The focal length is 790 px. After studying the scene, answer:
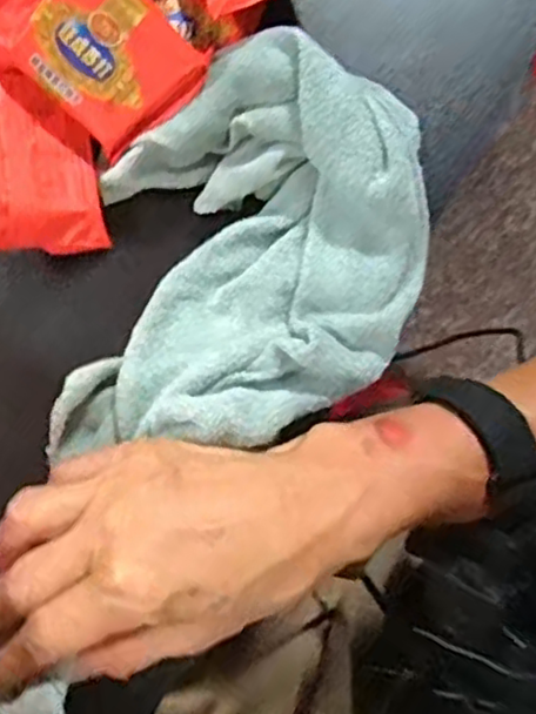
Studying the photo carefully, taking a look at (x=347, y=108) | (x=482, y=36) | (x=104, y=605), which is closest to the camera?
(x=104, y=605)

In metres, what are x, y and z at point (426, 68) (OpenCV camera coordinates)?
(0.228, -0.417, 1.128)

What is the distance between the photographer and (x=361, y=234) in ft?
1.111

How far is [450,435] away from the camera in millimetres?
333

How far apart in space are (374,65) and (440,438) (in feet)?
3.176

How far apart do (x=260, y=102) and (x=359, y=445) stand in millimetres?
147

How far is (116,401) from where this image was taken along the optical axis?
329mm

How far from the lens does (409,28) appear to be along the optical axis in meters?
1.069

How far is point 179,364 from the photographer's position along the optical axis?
13.10 inches

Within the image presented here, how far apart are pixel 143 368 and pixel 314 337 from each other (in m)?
0.072

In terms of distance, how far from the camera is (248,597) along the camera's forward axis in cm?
29.3

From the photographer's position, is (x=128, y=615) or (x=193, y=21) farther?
(x=193, y=21)

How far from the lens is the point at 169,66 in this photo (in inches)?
12.35

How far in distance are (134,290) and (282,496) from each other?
0.410 feet

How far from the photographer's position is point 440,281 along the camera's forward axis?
1125 millimetres

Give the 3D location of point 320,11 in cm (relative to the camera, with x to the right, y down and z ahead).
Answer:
(7.7, -50.1, 111.1)

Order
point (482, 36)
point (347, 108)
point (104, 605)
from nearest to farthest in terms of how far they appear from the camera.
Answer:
point (104, 605), point (347, 108), point (482, 36)

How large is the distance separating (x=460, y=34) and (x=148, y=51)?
2.764 ft

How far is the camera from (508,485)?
1.099 feet

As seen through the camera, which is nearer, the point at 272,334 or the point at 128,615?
the point at 128,615

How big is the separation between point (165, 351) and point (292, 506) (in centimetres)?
8.2

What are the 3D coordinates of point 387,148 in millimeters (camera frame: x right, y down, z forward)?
(49, -86, 324)

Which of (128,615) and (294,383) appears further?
(294,383)
